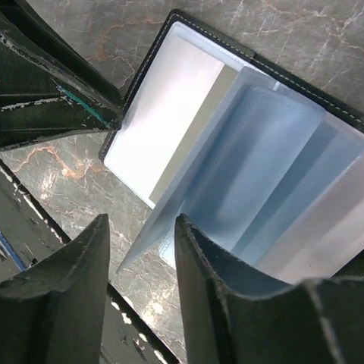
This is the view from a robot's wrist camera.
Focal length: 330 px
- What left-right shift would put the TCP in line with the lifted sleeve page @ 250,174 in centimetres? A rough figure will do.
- Right: 5 cm
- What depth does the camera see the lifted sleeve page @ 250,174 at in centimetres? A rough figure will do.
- 16 cm
